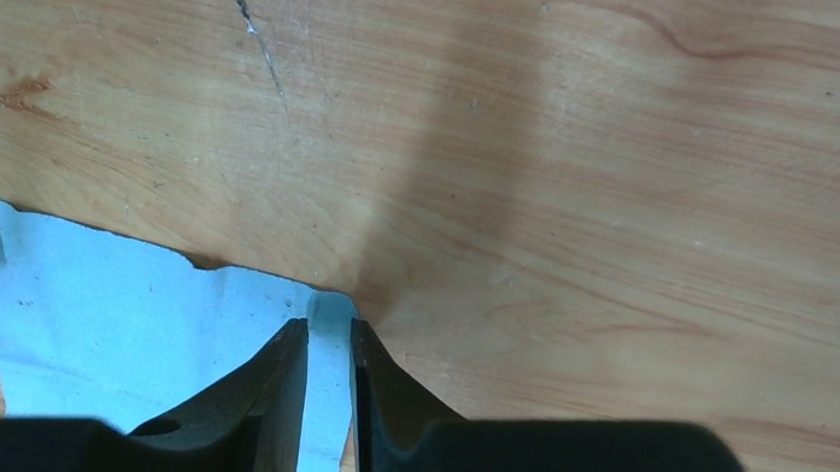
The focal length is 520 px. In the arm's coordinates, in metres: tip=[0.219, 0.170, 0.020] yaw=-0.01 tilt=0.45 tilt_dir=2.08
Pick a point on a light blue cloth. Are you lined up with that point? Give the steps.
Light blue cloth: at (124, 326)
Where the gripper would land: (332, 321)
Offset right in the picture ~ -0.074 m
Offset up in the picture ~ -0.014 m
Picture right, in the arm's axes = (cos(yaw), sin(yaw)) = (cos(-0.01), sin(-0.01)) = (1.000, -0.010)
Picture up, in the arm's axes = (-sin(yaw), cos(yaw)) = (0.010, 1.000)
Move = offset right * picture right + offset up * picture up = -0.074 * (1.000, -0.010) + (-0.014) * (0.010, 1.000) = (-0.074, -0.013) m
Goal = tip + move = (0.219, 0.170) + (-0.074, -0.013) = (0.145, 0.157) m
Distance to move = sqrt((-0.074)**2 + (-0.013)**2) = 0.075 m
Lined up (within 0.02 m)? 0.075 >= 0.02, so no
